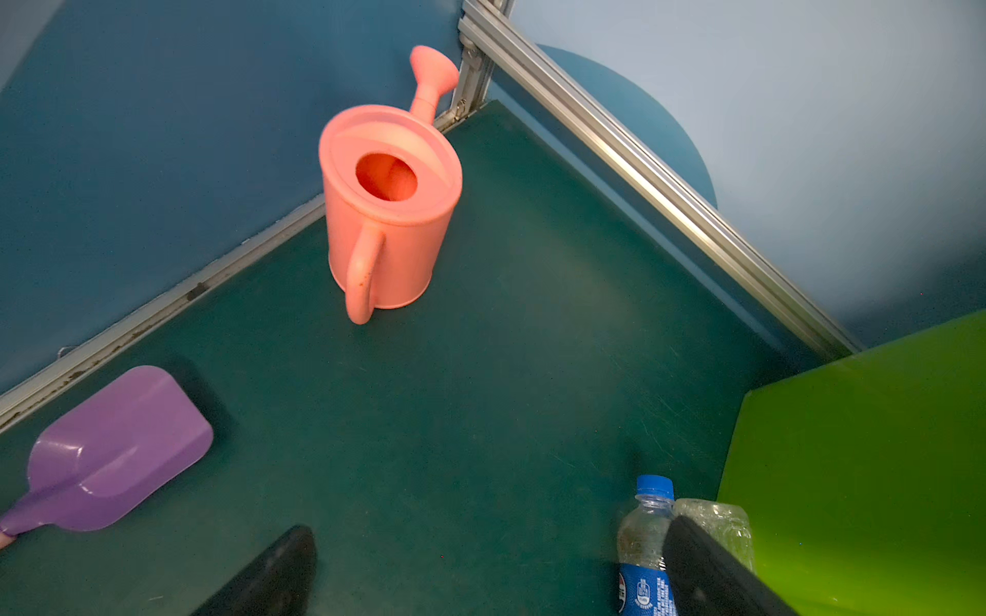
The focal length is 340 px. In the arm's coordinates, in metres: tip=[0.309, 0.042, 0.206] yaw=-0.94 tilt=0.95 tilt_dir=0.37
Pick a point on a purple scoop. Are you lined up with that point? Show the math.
Purple scoop: at (117, 453)
Going straight down, the gripper lands at: (393, 516)
Offset right in the image ≈ -0.168 m
Offset up in the image ≈ 0.034 m
Image right, in the arm's axes = (cos(yaw), sin(yaw)) = (cos(-0.94), sin(-0.94)) = (0.590, -0.808)
Image up, in the arm's axes = (-sin(yaw), cos(yaw)) = (0.808, 0.590)
Move = offset right × image right + offset up × image up = -0.168 × (0.590, -0.808) + 0.034 × (0.808, 0.590) = (-0.072, 0.156) m
Target = tip + move = (0.309, 0.042) + (-0.072, 0.156) = (0.237, 0.198) m
Distance to move = √((-0.072)² + 0.156²) = 0.172 m
Lined up (within 0.02 m)? 0.172 ≥ 0.02, so no
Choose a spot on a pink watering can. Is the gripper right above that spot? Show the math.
Pink watering can: at (389, 213)
Going straight down, the gripper lands at: (393, 516)
Offset right in the image ≈ -0.034 m
Offset up in the image ≈ 0.160 m
Image right, in the arm's axes = (cos(yaw), sin(yaw)) = (cos(-0.94), sin(-0.94)) = (0.590, -0.808)
Image up, in the arm's axes = (-sin(yaw), cos(yaw)) = (0.808, 0.590)
Move = offset right × image right + offset up × image up = -0.034 × (0.590, -0.808) + 0.160 × (0.808, 0.590) = (0.109, 0.122) m
Target = tip + move = (0.309, 0.042) + (0.109, 0.122) = (0.418, 0.164) m
Distance to move = √(0.109² + 0.122²) = 0.164 m
Lined up (within 0.02 m)? 0.164 ≥ 0.02, so no
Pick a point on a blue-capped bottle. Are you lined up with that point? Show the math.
Blue-capped bottle: at (642, 538)
Going straight down, the gripper lands at: (393, 516)
Offset right in the image ≈ 0.199 m
Offset up in the image ≈ -0.017 m
Image right, in the arm's axes = (cos(yaw), sin(yaw)) = (cos(-0.94), sin(-0.94)) = (0.590, -0.808)
Image up, in the arm's axes = (-sin(yaw), cos(yaw)) = (0.808, 0.590)
Move = offset right × image right + offset up × image up = 0.199 × (0.590, -0.808) + (-0.017) × (0.808, 0.590) = (0.104, -0.171) m
Target = tip + move = (0.309, 0.042) + (0.104, -0.171) = (0.413, -0.129) m
Distance to move = √(0.104² + (-0.171)²) = 0.200 m
Lined up (within 0.02 m)? 0.200 ≥ 0.02, so no
